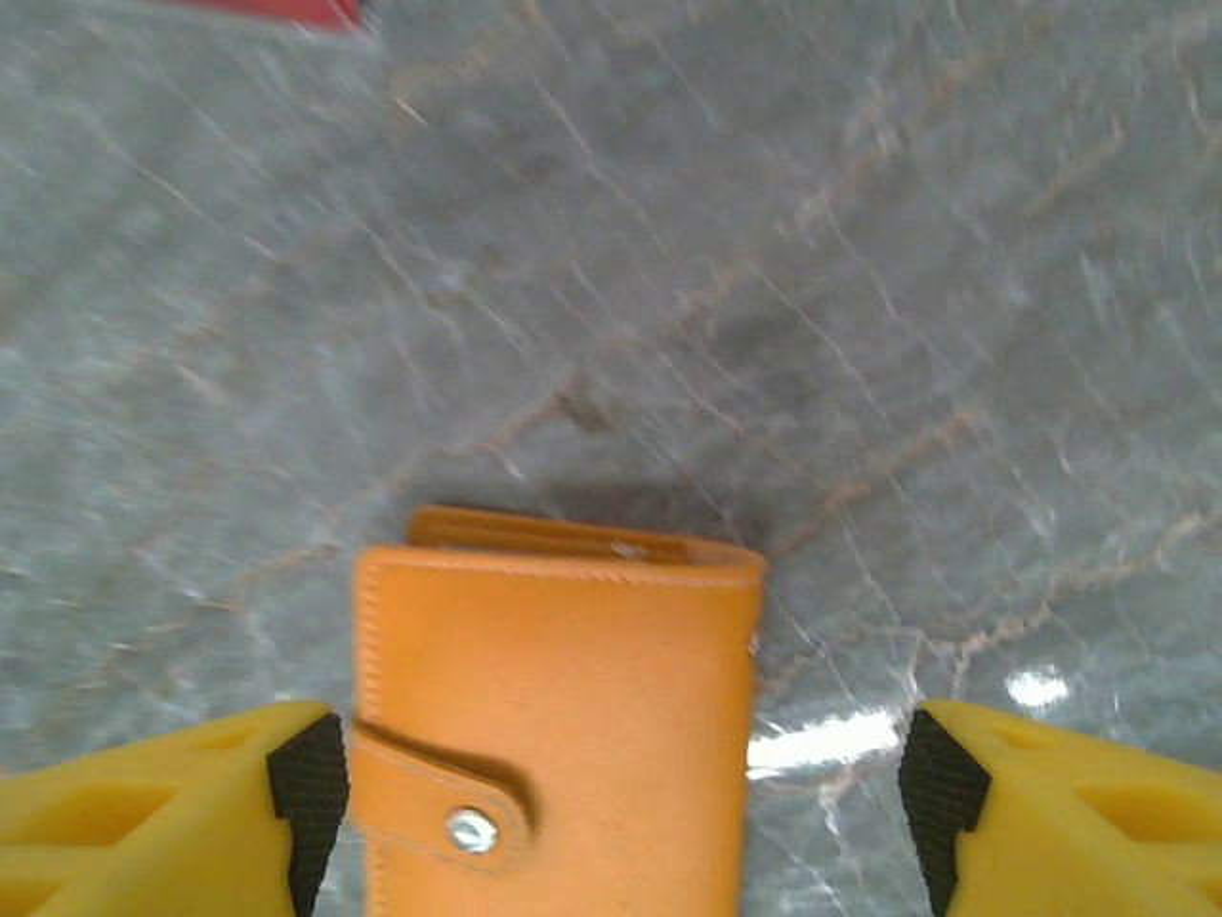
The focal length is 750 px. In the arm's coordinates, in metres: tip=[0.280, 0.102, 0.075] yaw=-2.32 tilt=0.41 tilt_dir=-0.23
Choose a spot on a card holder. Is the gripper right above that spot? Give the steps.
Card holder: at (566, 707)
Where the gripper would land: (671, 622)
Offset right in the image: about -0.020 m
Offset up in the image: about -0.017 m
Image right, in the arm's axes = (cos(yaw), sin(yaw)) = (cos(-2.32), sin(-2.32)) = (-0.681, -0.732)
Image up, in the arm's axes = (-sin(yaw), cos(yaw)) = (0.732, -0.681)
Move = offset right * image right + offset up * image up = -0.020 * (-0.681, -0.732) + (-0.017) * (0.732, -0.681) = (0.001, 0.026) m
Goal = tip + move = (0.280, 0.102) + (0.001, 0.026) = (0.281, 0.128) m
Length of the move = sqrt(0.001^2 + 0.026^2) = 0.026 m
Lined up (within 0.02 m)? 0.026 >= 0.02, so no
